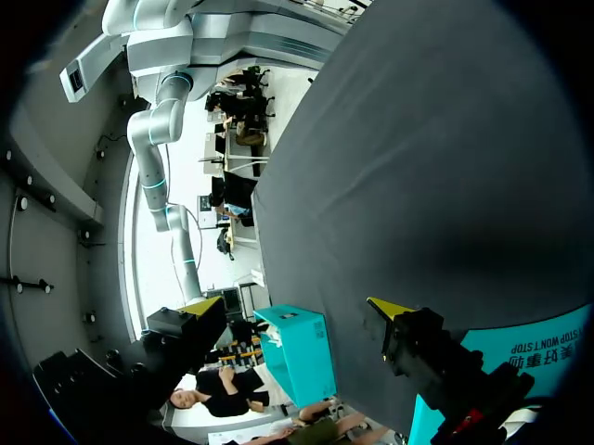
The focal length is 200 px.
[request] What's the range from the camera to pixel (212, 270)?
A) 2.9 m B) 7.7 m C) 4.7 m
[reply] A
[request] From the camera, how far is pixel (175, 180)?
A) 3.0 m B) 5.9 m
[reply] A
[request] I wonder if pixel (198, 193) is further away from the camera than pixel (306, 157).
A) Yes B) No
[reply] A
